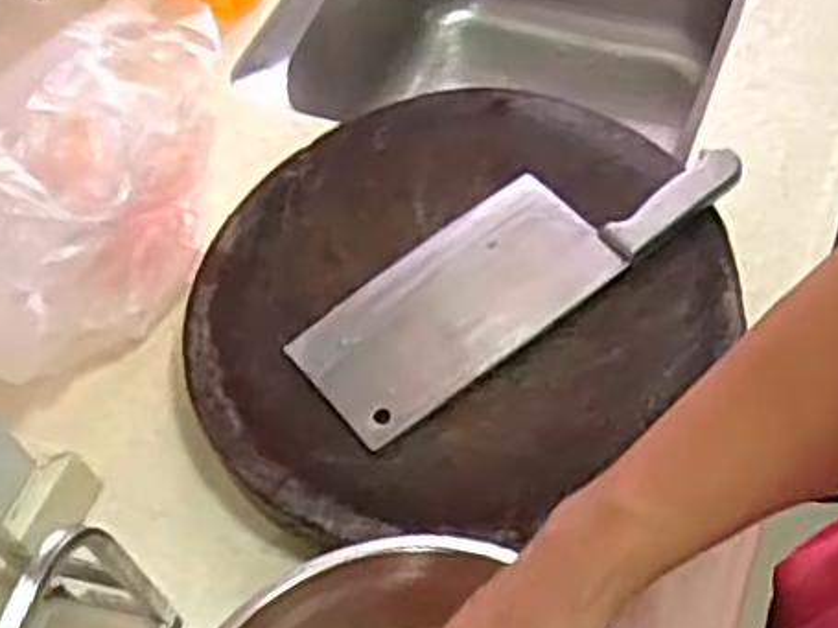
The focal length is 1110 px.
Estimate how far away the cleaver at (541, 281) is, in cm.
73.5
